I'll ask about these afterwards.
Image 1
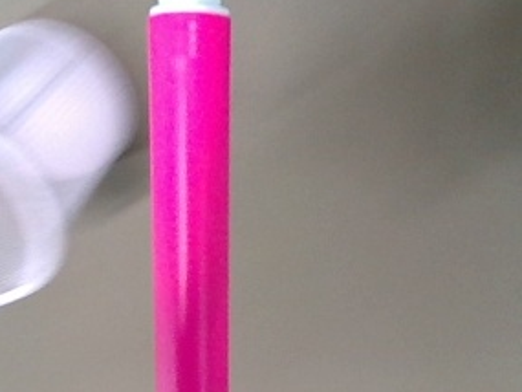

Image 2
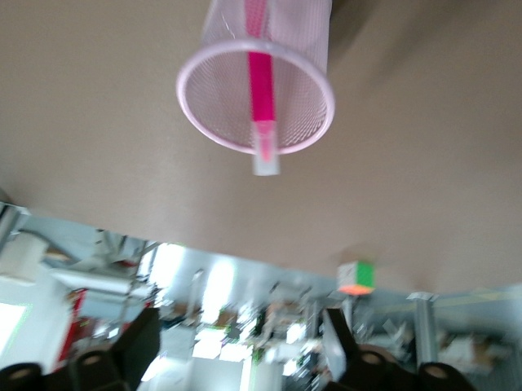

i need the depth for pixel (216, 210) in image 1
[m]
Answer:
Estimated at 0.138 meters.
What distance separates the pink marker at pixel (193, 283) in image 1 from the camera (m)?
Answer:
0.138 meters from the camera.
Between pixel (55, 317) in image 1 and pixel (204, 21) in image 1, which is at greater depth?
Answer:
Pixel (55, 317) in image 1 lies farther out.
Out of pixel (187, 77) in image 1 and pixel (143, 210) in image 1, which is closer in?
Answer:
Going with pixel (187, 77) in image 1.
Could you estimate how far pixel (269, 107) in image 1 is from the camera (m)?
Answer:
Pixel (269, 107) in image 1 sits about 0.320 meters away.
